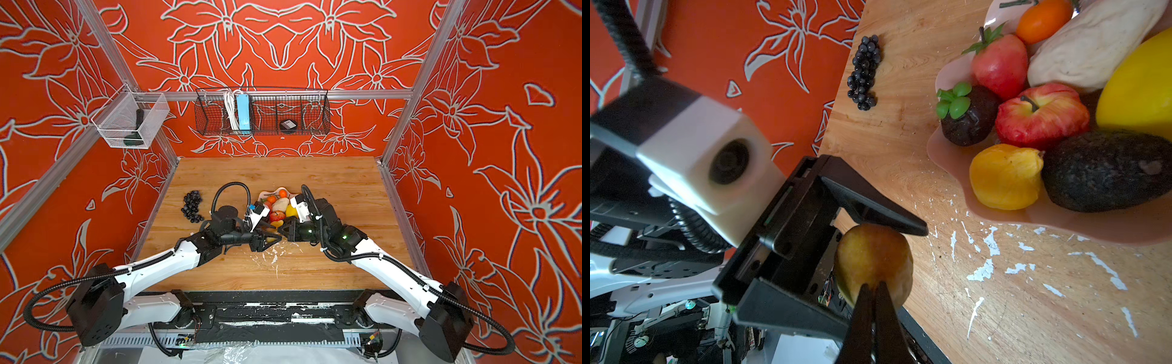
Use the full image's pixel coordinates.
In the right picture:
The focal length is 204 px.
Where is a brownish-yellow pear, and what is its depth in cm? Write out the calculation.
Location: (873, 255)
Edges: (833, 263), (912, 269)
Apparent span = sqrt((912 - 833)^2 + (269 - 263)^2) = 79 px
Actual span: about 4.7 cm
Distance = focal length * actual span / apparent span = 204 * 4.7 / 79 = 12.1 cm
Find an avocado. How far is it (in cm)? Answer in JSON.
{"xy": [1106, 170], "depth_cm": 12.1}
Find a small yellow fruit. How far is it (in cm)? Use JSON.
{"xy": [1006, 175], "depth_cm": 16.8}
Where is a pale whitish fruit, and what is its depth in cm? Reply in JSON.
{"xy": [1093, 44], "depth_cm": 16.1}
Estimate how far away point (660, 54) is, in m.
0.451
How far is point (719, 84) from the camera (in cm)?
52.7
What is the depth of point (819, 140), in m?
0.724
